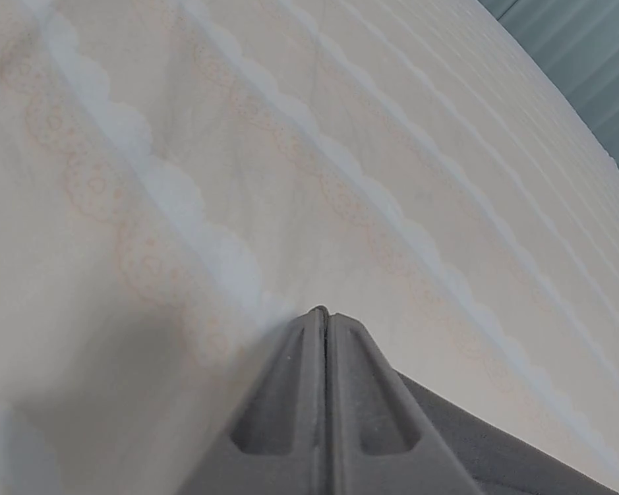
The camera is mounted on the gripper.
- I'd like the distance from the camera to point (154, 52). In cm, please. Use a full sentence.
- From where the picture was taken, point (154, 52) is about 12.6 centimetres away.
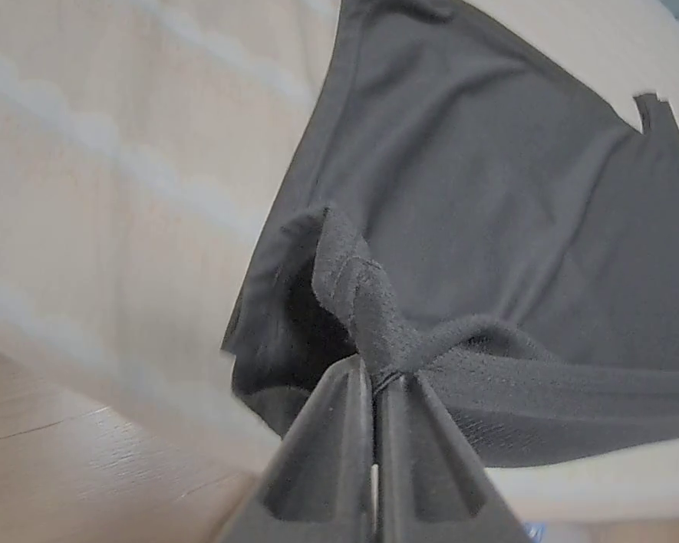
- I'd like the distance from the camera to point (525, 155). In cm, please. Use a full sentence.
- From where the picture was taken, point (525, 155) is about 25.3 centimetres away.
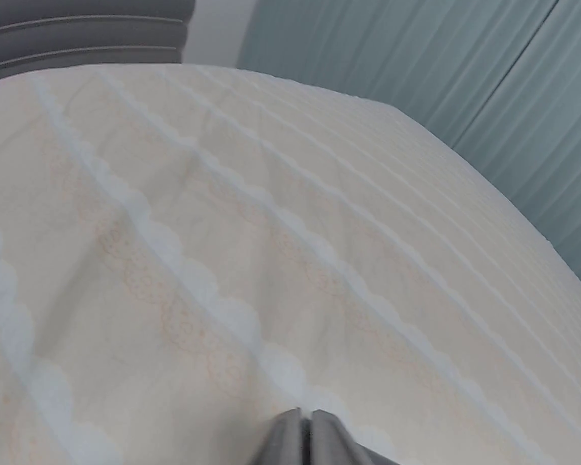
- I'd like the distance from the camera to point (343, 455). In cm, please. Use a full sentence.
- From where the picture was taken, point (343, 455) is about 5.7 centimetres away.
